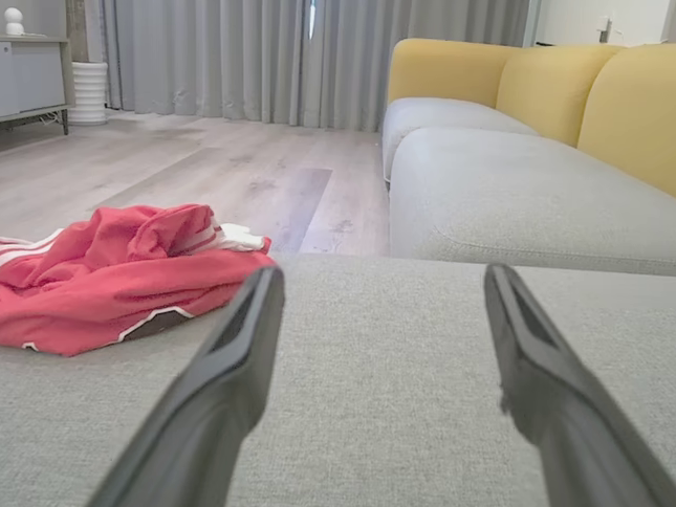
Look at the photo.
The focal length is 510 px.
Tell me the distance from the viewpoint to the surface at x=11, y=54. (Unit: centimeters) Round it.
236
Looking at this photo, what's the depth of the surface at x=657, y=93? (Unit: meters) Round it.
1.20
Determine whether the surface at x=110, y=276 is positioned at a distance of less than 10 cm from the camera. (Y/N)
N.
